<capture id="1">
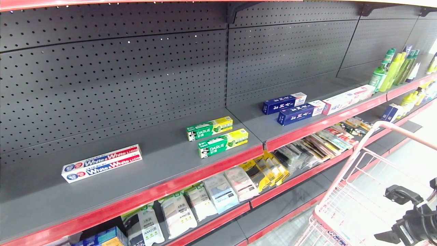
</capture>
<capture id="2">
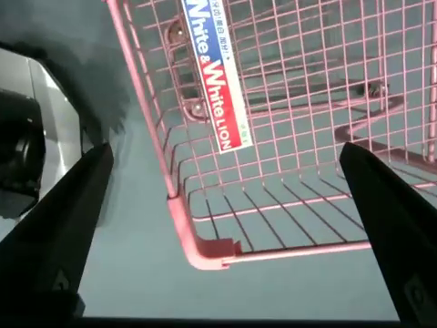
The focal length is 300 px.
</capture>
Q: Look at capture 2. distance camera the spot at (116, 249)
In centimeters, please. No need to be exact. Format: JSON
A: {"estimate_cm": 113}
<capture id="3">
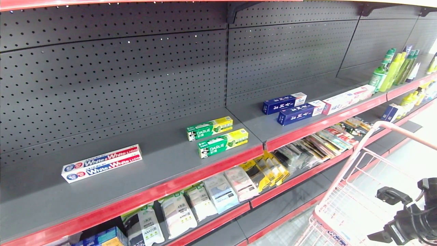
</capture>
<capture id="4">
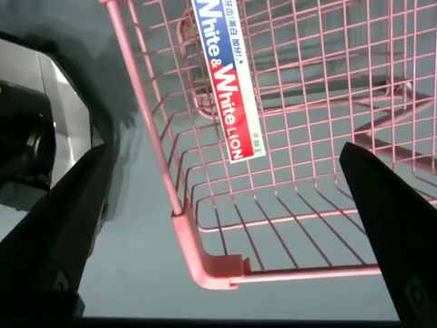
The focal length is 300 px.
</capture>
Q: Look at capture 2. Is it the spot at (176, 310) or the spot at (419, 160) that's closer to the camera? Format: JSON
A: {"estimate": "spot at (419, 160)"}
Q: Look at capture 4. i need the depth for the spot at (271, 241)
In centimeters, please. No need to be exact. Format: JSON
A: {"estimate_cm": 110}
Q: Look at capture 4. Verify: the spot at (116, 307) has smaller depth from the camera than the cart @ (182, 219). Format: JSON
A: {"estimate": false}
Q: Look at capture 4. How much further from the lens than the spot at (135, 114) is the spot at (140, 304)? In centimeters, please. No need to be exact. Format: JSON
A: {"estimate_cm": 38}
